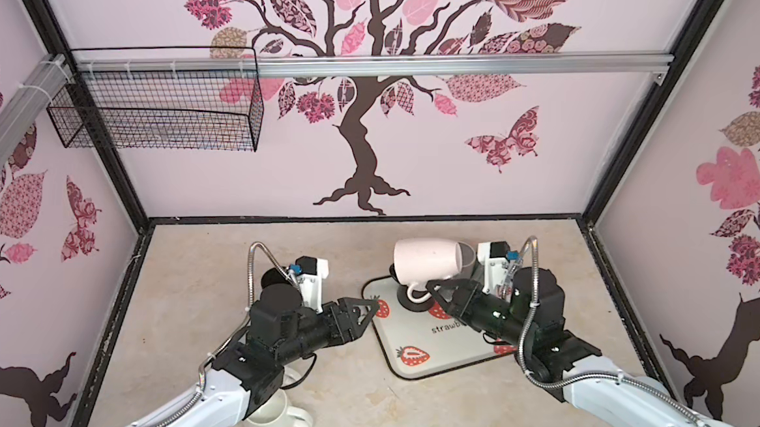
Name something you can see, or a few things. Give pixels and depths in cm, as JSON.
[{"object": "horizontal aluminium rail back", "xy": [645, 64], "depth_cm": 94.4}, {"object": "black wire basket", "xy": [224, 113], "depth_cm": 83.0}]
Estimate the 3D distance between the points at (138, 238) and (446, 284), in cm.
86.0
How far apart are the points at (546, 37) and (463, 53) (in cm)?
16.1
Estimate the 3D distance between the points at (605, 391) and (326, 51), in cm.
77.4
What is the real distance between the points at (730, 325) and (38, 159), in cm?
126.4
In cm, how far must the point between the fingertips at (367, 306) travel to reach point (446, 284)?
13.6
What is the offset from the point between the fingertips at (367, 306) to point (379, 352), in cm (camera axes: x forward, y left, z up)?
18.2, -3.2, -11.1
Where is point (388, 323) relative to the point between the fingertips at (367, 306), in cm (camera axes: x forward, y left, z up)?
24.8, -5.7, -6.0
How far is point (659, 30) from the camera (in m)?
0.926
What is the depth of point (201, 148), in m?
0.897
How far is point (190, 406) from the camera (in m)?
0.526
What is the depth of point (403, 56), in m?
0.949
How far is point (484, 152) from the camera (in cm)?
115.5
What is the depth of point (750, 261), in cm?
79.5
